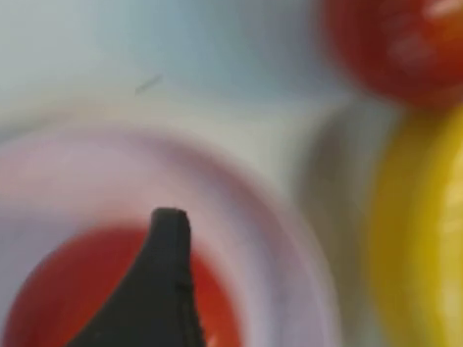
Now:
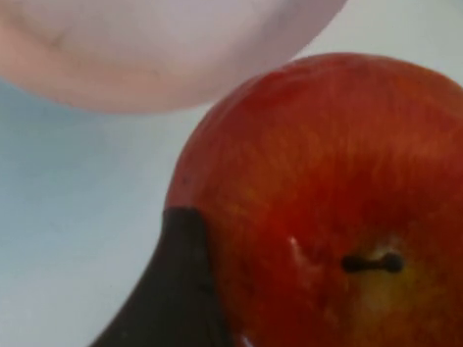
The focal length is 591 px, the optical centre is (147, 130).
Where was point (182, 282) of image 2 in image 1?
on the gripper
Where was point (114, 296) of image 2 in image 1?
out of view
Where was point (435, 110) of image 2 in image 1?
out of view
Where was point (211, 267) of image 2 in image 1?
on the gripper
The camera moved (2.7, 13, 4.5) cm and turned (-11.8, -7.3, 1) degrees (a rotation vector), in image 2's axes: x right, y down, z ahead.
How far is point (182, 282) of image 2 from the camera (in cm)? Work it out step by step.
In image 1: it moves with the camera, so can't triangulate
Depth by eye ≈ 8.3 cm
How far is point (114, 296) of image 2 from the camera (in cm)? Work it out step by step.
In image 1: out of view, so can't triangulate
Depth by eye ≈ 26.4 cm
